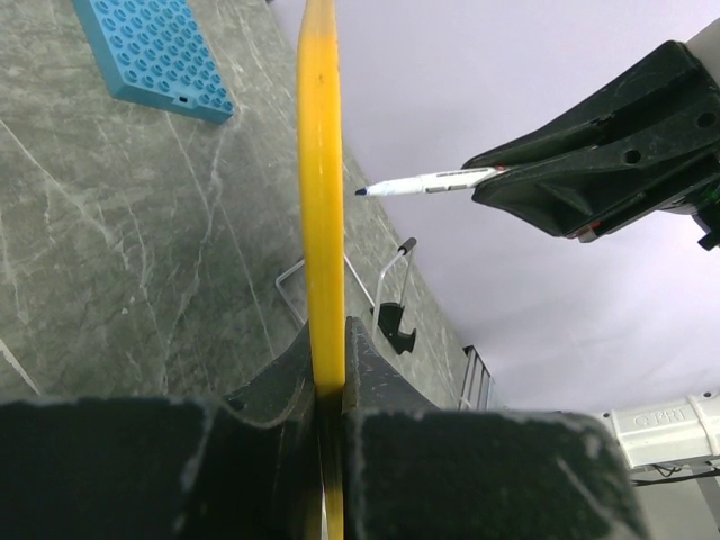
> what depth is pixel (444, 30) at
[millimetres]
672
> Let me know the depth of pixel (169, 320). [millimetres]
308
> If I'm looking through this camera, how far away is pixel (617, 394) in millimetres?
790
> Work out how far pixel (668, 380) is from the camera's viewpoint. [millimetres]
752
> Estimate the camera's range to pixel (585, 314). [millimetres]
755
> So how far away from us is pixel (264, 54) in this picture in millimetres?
619
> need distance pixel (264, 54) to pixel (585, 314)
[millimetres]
662
